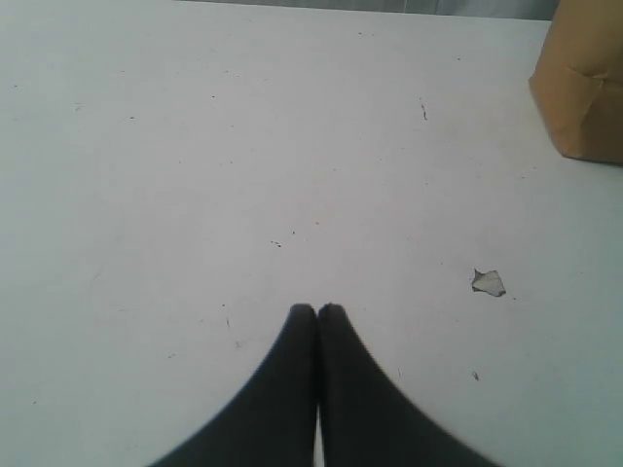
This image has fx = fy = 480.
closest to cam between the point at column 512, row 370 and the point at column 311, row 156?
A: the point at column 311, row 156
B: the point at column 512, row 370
B
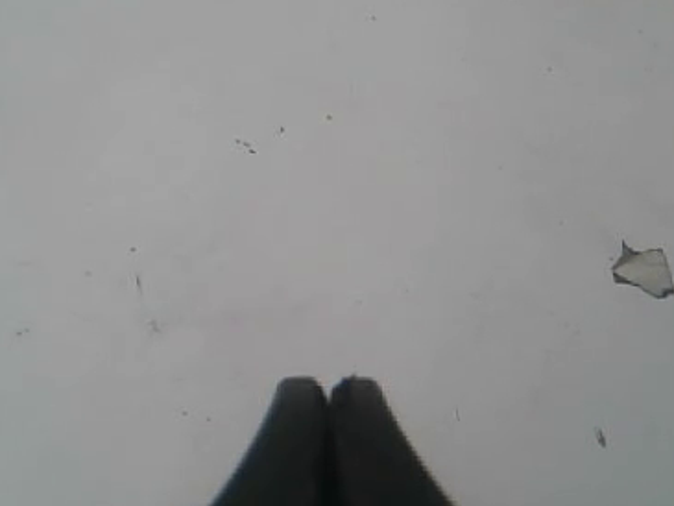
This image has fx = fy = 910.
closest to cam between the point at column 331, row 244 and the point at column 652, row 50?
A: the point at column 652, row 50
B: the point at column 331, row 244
B
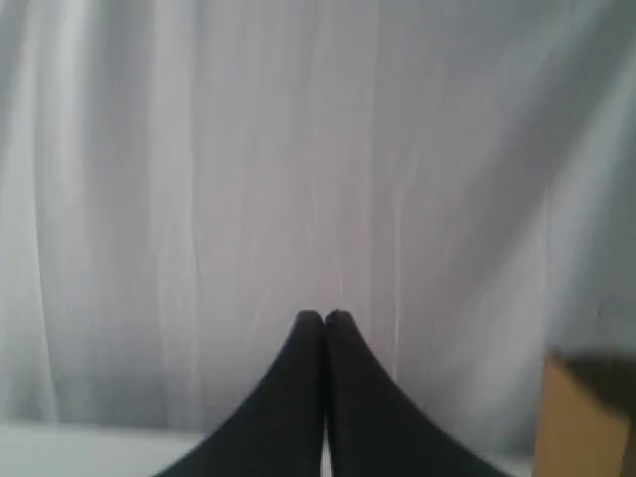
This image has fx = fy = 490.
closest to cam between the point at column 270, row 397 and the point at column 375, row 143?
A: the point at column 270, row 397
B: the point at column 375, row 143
A
